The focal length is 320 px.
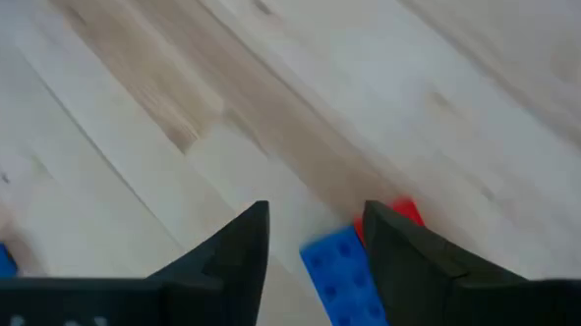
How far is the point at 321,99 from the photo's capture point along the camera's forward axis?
7.31 inches

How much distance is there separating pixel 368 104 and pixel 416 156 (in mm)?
39

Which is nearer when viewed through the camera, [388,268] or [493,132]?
[388,268]

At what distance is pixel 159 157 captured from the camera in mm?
211

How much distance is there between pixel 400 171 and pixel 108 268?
20.4 centimetres

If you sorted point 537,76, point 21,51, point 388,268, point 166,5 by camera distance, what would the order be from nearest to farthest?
1. point 388,268
2. point 537,76
3. point 166,5
4. point 21,51

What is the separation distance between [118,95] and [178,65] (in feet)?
0.17

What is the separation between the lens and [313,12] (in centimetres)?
18.8

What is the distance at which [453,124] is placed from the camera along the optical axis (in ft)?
0.55

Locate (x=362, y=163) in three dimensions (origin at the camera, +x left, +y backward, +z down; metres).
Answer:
(-0.040, -0.180, 0.000)

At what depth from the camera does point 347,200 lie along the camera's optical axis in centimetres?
18.2

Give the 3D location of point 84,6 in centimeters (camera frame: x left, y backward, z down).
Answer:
(15.0, -22.7, -11.4)

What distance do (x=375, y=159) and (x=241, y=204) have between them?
0.277 feet

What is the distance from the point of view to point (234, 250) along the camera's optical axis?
0.07 m

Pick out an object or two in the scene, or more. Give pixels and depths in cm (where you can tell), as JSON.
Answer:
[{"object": "blue block", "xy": [337, 276], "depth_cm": 16.4}, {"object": "red block", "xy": [408, 211]}]

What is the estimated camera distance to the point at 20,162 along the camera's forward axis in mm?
240

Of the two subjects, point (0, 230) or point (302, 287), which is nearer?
point (302, 287)

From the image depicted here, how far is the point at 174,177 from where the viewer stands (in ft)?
0.68
